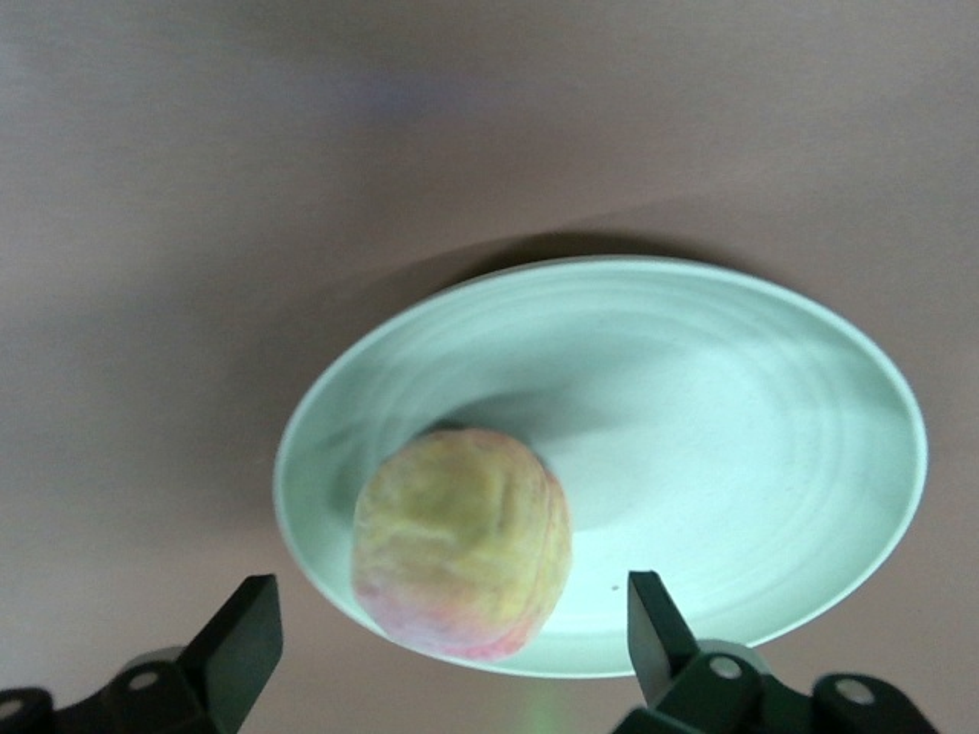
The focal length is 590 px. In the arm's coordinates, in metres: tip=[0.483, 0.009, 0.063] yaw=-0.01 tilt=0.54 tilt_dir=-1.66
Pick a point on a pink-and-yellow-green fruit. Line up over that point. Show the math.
Pink-and-yellow-green fruit: at (464, 543)
Where the gripper would land: (461, 510)
Offset right in the image ~ 0.001 m
Offset up in the image ~ -0.007 m
Image right, in the arm's axes = (cos(yaw), sin(yaw)) = (cos(-0.01), sin(-0.01)) = (1.000, -0.010)
Image up, in the arm's axes = (-sin(yaw), cos(yaw)) = (0.010, 1.000)
Move = offset right * image right + offset up * image up = 0.001 * (1.000, -0.010) + (-0.007) * (0.010, 1.000) = (0.001, -0.007) m
Goal = tip + move = (0.483, 0.009) + (0.001, -0.007) = (0.484, 0.002) m
Distance to move = sqrt(0.001**2 + (-0.007)**2) = 0.007 m
Lined up before moving (within 0.02 m)? 0.007 < 0.02, so yes
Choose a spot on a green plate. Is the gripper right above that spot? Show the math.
Green plate: at (735, 445)
Where the gripper would land: (461, 510)
Offset right in the image ~ 0.097 m
Offset up in the image ~ -0.007 m, ignoring height (the point only appears above the landing spot because of the viewpoint)
Image right, in the arm's axes = (cos(yaw), sin(yaw)) = (cos(-0.01), sin(-0.01)) = (1.000, -0.010)
Image up, in the arm's axes = (-sin(yaw), cos(yaw)) = (0.010, 1.000)
Move = offset right * image right + offset up * image up = 0.097 * (1.000, -0.010) + (-0.007) * (0.010, 1.000) = (0.097, -0.008) m
Goal = tip + move = (0.483, 0.009) + (0.097, -0.008) = (0.580, 0.001) m
Distance to move = sqrt(0.097**2 + (-0.008)**2) = 0.097 m
Lined up (within 0.02 m)? 0.097 >= 0.02, so no
